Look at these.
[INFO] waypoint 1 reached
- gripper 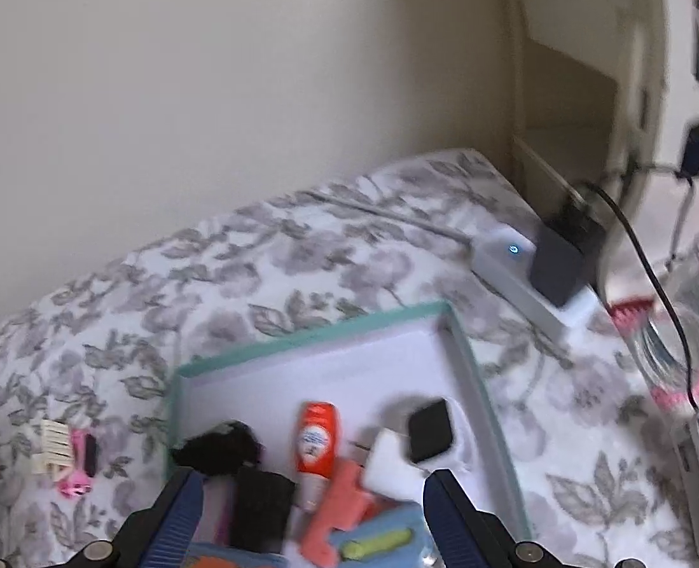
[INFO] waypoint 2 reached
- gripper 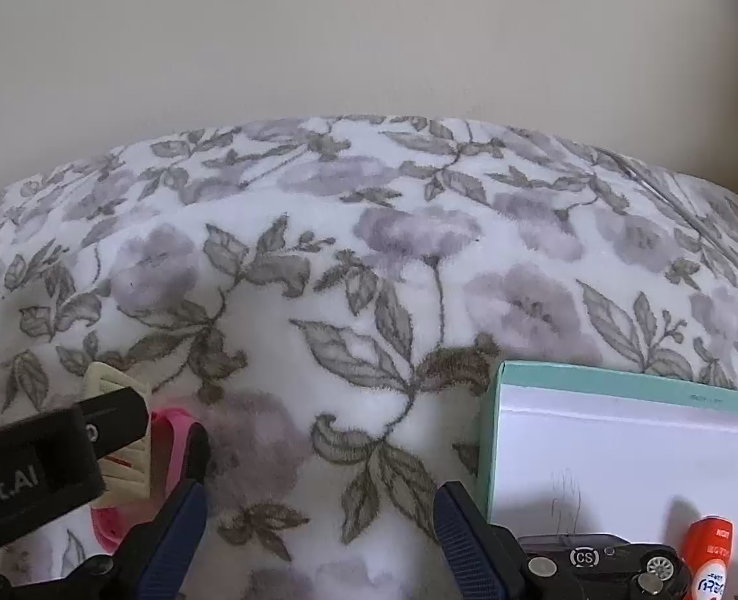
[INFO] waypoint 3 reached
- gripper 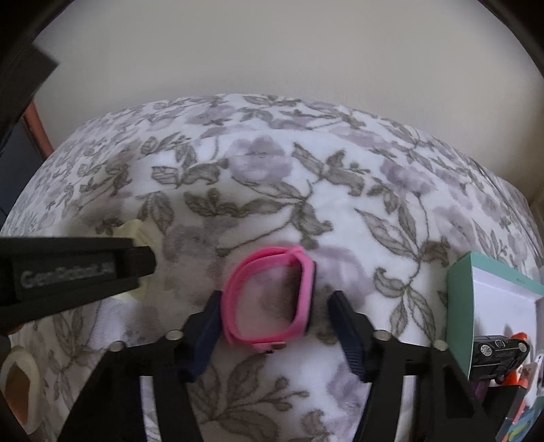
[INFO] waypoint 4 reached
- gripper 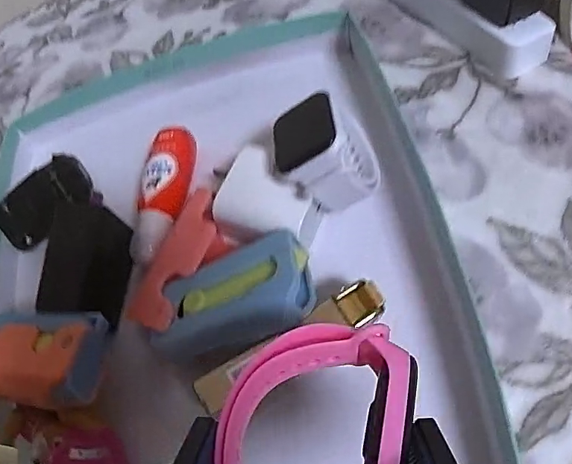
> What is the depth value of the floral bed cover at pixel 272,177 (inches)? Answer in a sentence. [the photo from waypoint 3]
From the lens, the floral bed cover at pixel 272,177 is about 6.9 inches away.
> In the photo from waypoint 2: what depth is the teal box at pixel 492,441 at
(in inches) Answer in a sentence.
The distance from the camera to the teal box at pixel 492,441 is 4.8 inches.
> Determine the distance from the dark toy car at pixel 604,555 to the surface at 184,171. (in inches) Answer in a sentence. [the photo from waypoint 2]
The surface at 184,171 lies at a distance from the dark toy car at pixel 604,555 of about 13.6 inches.
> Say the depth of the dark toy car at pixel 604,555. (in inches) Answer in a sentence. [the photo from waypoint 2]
The distance from the camera to the dark toy car at pixel 604,555 is 3.5 inches.
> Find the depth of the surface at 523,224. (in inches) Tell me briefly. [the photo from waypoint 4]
The surface at 523,224 is at a depth of 7.9 inches.
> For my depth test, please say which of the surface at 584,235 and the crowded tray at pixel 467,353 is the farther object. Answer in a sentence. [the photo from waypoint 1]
When the surface at 584,235 and the crowded tray at pixel 467,353 are compared by camera distance, the farther is the crowded tray at pixel 467,353.
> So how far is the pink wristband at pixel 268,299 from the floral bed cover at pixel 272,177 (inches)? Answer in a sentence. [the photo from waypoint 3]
As the crow flies, the pink wristband at pixel 268,299 to the floral bed cover at pixel 272,177 is 4.1 inches.
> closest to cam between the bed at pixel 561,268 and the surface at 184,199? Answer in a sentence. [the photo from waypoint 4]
Checking the bed at pixel 561,268 against the surface at 184,199, the one with less depth is the bed at pixel 561,268.
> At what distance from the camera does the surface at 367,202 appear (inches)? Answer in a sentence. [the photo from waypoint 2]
The camera sees the surface at 367,202 at a depth of 9.6 inches.
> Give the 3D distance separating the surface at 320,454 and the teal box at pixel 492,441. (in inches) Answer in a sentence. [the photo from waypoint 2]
The actual distance between the surface at 320,454 and the teal box at pixel 492,441 is close to 2.7 inches.
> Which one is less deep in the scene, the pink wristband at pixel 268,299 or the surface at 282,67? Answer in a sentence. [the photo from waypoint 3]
From the camera's viewpoint, the closer of the pink wristband at pixel 268,299 and the surface at 282,67 is the pink wristband at pixel 268,299.
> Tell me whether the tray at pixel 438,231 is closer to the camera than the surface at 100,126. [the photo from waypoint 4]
Yes
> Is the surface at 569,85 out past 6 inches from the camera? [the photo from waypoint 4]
Yes
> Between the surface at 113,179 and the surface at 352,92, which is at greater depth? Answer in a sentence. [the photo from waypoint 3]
Between the surface at 352,92 and the surface at 113,179, the one that lies farther from the camera is the surface at 352,92.
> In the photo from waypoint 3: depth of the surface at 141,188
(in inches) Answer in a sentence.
The camera sees the surface at 141,188 at a depth of 6.9 inches.
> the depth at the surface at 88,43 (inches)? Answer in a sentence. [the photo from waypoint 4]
The distance between the lens and the surface at 88,43 is 13.5 inches.
